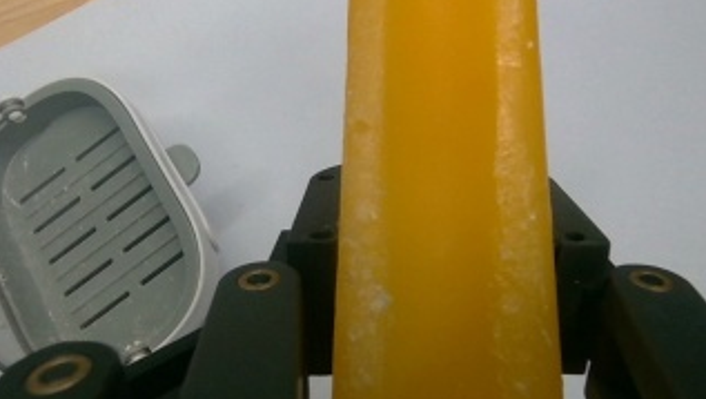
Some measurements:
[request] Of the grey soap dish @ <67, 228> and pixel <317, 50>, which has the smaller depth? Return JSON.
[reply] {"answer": "grey soap dish @ <67, 228>"}
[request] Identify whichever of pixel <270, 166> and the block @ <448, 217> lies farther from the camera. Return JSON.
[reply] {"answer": "pixel <270, 166>"}
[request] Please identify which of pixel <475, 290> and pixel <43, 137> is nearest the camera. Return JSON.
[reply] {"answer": "pixel <475, 290>"}
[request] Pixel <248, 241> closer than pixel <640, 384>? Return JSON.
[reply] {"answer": false}
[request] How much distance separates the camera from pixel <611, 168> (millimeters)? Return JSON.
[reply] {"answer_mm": 258}
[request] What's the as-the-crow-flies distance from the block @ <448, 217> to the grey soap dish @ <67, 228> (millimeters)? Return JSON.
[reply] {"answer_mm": 199}
